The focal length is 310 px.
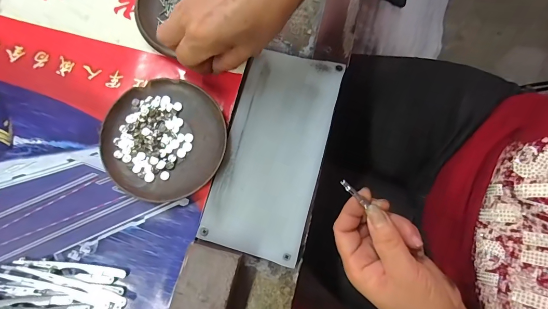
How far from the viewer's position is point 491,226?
0.280 metres

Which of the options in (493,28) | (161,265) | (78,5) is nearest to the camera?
(161,265)

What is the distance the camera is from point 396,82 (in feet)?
1.418

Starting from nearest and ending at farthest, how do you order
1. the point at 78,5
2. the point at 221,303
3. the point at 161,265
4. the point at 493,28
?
the point at 221,303 → the point at 161,265 → the point at 78,5 → the point at 493,28

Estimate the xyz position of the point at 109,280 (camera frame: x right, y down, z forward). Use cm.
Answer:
(-14.8, 11.3, 28.1)

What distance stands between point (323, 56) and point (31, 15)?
315 mm

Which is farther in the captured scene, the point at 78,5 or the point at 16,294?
the point at 78,5

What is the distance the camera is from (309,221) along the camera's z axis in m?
0.294

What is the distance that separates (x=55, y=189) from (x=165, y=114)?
0.416ft

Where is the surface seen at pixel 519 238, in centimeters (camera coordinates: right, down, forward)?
(20.4, 7.0, 26.0)

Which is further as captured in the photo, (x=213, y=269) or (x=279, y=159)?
(x=279, y=159)

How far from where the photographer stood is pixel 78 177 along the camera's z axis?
301mm

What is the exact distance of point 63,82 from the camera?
12.64 inches

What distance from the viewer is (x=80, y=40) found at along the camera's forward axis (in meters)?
0.330

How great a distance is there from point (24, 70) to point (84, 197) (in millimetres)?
151

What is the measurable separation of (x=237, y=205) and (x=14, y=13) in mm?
316

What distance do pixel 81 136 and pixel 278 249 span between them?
0.730 ft

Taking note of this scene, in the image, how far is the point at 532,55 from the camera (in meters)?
1.043

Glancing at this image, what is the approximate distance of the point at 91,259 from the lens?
28.7 centimetres

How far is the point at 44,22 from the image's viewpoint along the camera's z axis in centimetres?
33.3

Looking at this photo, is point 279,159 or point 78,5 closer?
point 279,159

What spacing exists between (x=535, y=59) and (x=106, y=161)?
132.0 centimetres

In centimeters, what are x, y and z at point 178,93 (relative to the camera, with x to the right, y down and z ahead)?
(-9.3, -5.9, 30.6)
